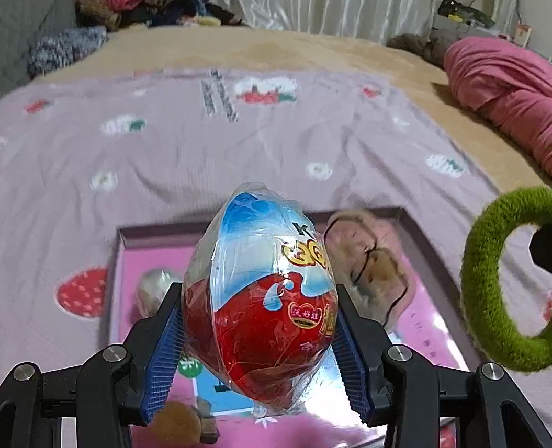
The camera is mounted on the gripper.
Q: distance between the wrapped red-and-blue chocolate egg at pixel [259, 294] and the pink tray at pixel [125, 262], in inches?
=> 9.6 inches
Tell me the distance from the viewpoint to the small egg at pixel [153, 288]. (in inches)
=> 8.6 inches
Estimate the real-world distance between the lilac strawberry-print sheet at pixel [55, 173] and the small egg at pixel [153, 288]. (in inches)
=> 10.4 inches
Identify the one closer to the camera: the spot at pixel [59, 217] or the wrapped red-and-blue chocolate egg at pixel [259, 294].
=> The wrapped red-and-blue chocolate egg at pixel [259, 294]
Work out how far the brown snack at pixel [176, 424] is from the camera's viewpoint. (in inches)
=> 6.7 inches
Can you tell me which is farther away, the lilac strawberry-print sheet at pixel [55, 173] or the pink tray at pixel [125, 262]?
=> The lilac strawberry-print sheet
